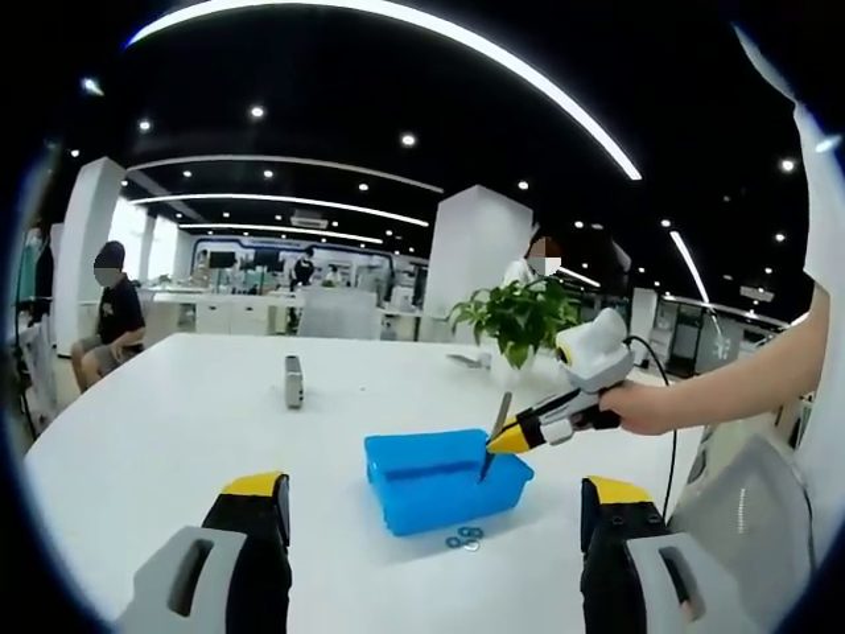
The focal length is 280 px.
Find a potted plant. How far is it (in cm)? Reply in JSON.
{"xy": [522, 318], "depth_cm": 68.3}
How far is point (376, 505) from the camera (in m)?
0.27
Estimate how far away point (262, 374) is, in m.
0.57
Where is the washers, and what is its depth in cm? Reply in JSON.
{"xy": [462, 536], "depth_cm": 23.4}
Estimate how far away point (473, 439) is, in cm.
37.4
